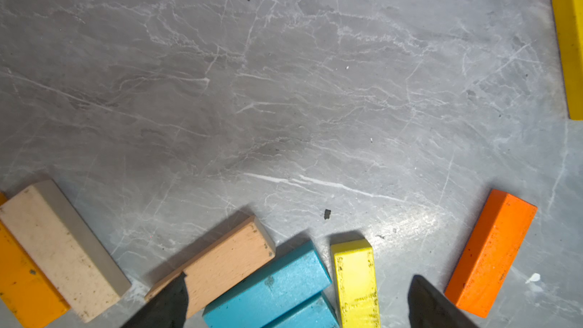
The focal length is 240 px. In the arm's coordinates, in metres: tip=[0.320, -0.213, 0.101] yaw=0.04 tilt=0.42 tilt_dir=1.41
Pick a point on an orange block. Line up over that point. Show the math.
Orange block: at (491, 253)
Going straight down, the gripper lands at: (290, 217)
Offset right in the picture ~ 0.151 m
Offset up in the picture ~ -0.026 m
Picture right, in the arm's axes = (cos(yaw), sin(yaw)) = (cos(0.04), sin(0.04)) = (0.999, 0.040)
Picture up, in the arm's axes = (-sin(yaw), cos(yaw)) = (-0.040, 0.999)
Move = offset right * picture right + offset up * picture up = 0.151 * (0.999, 0.040) + (-0.026) * (-0.040, 0.999) = (0.152, -0.020) m
Target = tip + move = (0.320, -0.213) + (0.152, -0.020) = (0.472, -0.233) m
Length of the move = sqrt(0.152**2 + (-0.020)**2) = 0.153 m
Already lined up (within 0.02 m)? 0.153 >= 0.02, so no
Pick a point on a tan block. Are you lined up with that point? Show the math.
Tan block: at (223, 262)
Going straight down, the gripper lands at: (290, 217)
Offset right in the picture ~ -0.046 m
Offset up in the picture ~ -0.023 m
Picture right, in the arm's axes = (cos(yaw), sin(yaw)) = (cos(0.04), sin(0.04)) = (0.999, 0.040)
Picture up, in the arm's axes = (-sin(yaw), cos(yaw)) = (-0.040, 0.999)
Move = offset right * picture right + offset up * picture up = -0.046 * (0.999, 0.040) + (-0.023) * (-0.040, 0.999) = (-0.045, -0.025) m
Target = tip + move = (0.320, -0.213) + (-0.045, -0.025) = (0.275, -0.238) m
Length of the move = sqrt((-0.045)**2 + (-0.025)**2) = 0.051 m
Lined up (within 0.02 m)? 0.051 >= 0.02, so no
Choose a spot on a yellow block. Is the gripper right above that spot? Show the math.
Yellow block: at (358, 303)
Going straight down, the gripper lands at: (290, 217)
Offset right in the picture ~ 0.049 m
Offset up in the picture ~ -0.057 m
Picture right, in the arm's axes = (cos(yaw), sin(yaw)) = (cos(0.04), sin(0.04)) = (0.999, 0.040)
Picture up, in the arm's axes = (-sin(yaw), cos(yaw)) = (-0.040, 0.999)
Move = offset right * picture right + offset up * picture up = 0.049 * (0.999, 0.040) + (-0.057) * (-0.040, 0.999) = (0.051, -0.055) m
Target = tip + move = (0.320, -0.213) + (0.051, -0.055) = (0.371, -0.268) m
Length of the move = sqrt(0.051**2 + (-0.055)**2) = 0.075 m
Lined up (within 0.02 m)? 0.075 >= 0.02, so no
